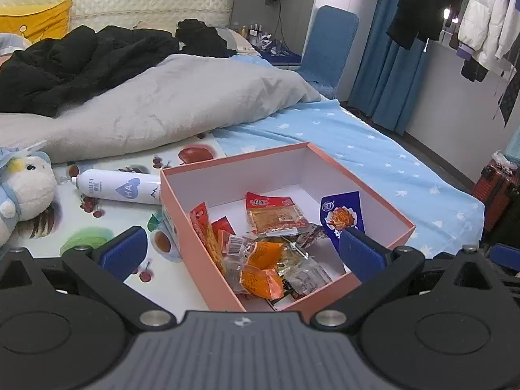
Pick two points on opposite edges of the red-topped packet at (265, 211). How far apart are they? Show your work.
Actual span ≈ 10.5 cm
Edges: (246, 215), (297, 206)
Span in the image = √((297 - 246)² + (215 - 206)²) = 52 px
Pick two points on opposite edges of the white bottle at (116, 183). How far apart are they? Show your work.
Actual span ≈ 5.9 cm
Edges: (115, 201), (117, 170)
Span in the image = √((117 - 115)² + (201 - 170)²) = 31 px
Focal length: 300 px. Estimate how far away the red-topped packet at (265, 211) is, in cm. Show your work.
Depth = focal length · actual span / span in the image = 300 · 10.5 / 52 = 60.6 cm
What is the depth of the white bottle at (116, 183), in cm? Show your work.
Depth = focal length · actual span / span in the image = 300 · 5.9 / 31 = 57.1 cm
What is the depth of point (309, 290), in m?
0.401
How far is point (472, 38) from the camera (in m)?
0.906
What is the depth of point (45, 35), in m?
1.319
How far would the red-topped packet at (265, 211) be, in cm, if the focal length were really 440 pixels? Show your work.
Depth = focal length · actual span / span in the image = 440 · 10.5 / 52 = 88.8 cm
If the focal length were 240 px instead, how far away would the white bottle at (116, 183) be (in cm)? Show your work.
Depth = focal length · actual span / span in the image = 240 · 5.9 / 31 = 45.7 cm
